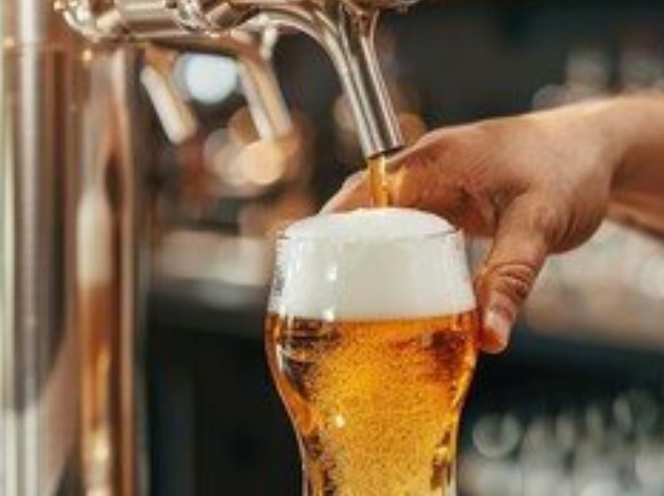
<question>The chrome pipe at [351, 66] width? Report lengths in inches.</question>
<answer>The true width of the chrome pipe at [351, 66] is 0.7 in.</answer>
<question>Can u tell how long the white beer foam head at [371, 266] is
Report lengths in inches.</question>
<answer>Based on the photo, the length of the white beer foam head at [371, 266] is estimated at 3.2 in.</answer>
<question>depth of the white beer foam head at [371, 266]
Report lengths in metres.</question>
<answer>The white beer foam head at [371, 266] has a depth from the camera of 1.126 m.</answer>
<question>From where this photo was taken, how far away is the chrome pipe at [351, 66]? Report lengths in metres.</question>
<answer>Relative to the camera, the chrome pipe at [351, 66] sits at a depth of 1.145 m.</answer>
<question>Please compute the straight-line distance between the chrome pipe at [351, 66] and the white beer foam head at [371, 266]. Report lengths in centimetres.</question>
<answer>Taking depth into account, the chrome pipe at [351, 66] and the white beer foam head at [371, 266] are 8.9 cm apart.</answer>
